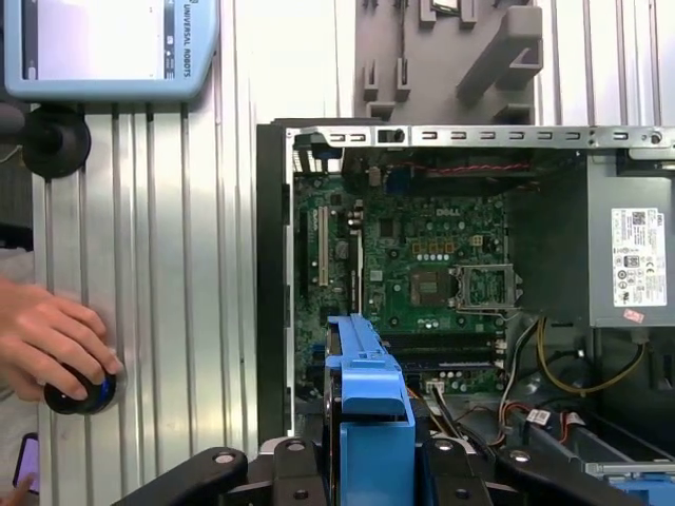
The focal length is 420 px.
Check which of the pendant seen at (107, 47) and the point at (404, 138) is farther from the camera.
Of the pendant seen at (107, 47) and the point at (404, 138), the more remote from the camera is the pendant seen at (107, 47).

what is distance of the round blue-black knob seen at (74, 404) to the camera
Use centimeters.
The estimated depth of the round blue-black knob seen at (74, 404) from the camera is 42.2 centimeters.

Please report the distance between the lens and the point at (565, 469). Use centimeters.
The distance from the camera to the point at (565, 469) is 10.3 centimeters.

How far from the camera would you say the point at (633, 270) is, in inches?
The estimated depth of the point at (633, 270) from the camera is 12.8 inches.

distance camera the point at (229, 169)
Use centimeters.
The z-distance from the camera to the point at (229, 169) is 48.3 centimeters.

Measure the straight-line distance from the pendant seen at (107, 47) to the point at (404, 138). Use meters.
Taking depth into account, the pendant seen at (107, 47) and the point at (404, 138) are 0.364 meters apart.

